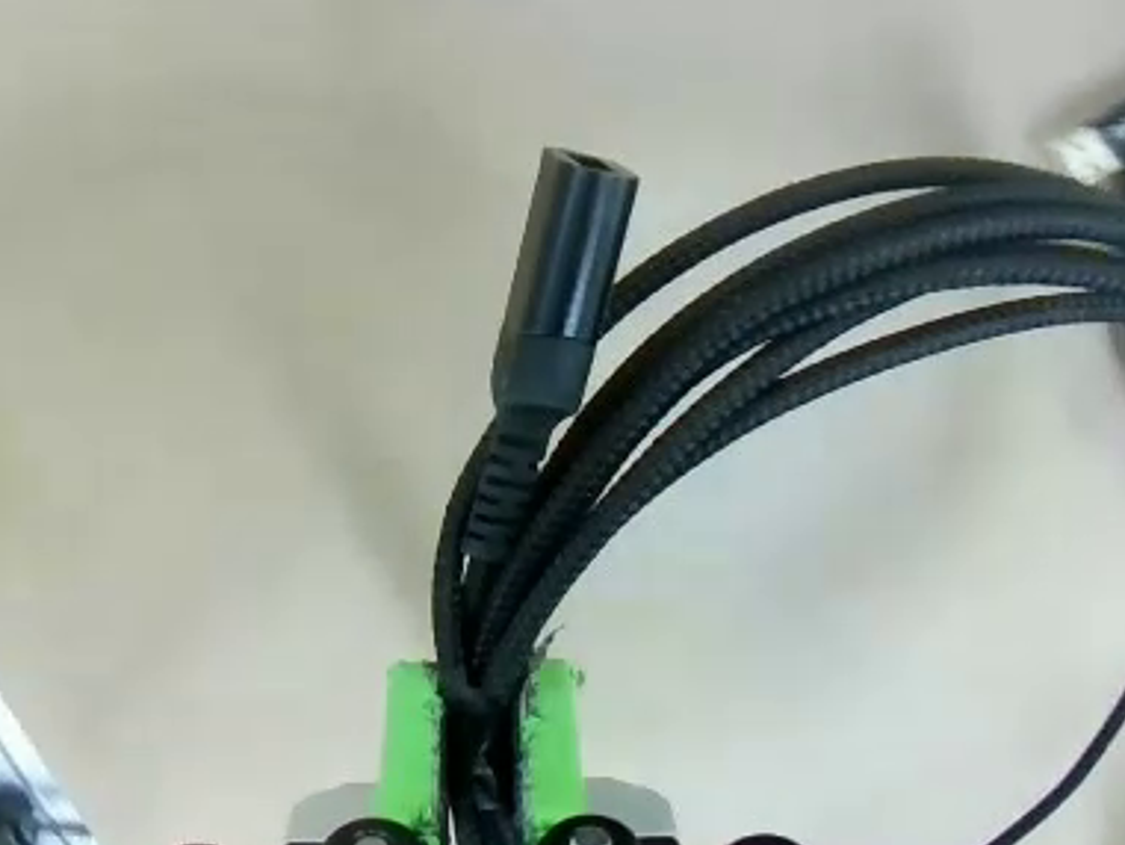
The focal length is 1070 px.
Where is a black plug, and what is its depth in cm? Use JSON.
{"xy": [583, 196], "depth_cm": 11.8}
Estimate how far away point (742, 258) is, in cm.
22.3
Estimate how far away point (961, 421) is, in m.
0.25
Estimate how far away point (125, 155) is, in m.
0.22
